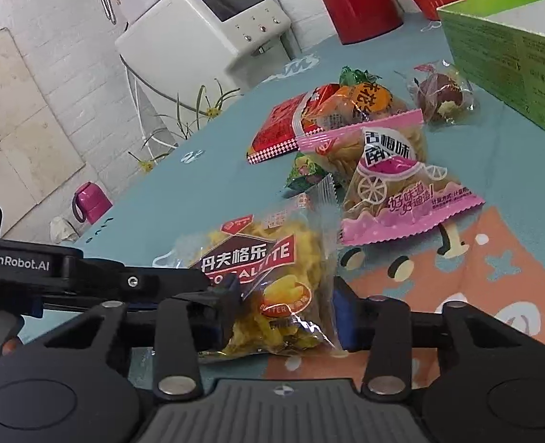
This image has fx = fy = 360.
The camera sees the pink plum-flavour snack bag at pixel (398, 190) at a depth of 0.167 metres.
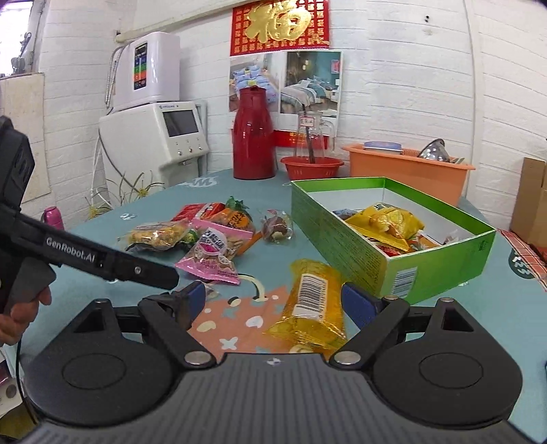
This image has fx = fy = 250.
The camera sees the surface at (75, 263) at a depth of 0.107 metres.
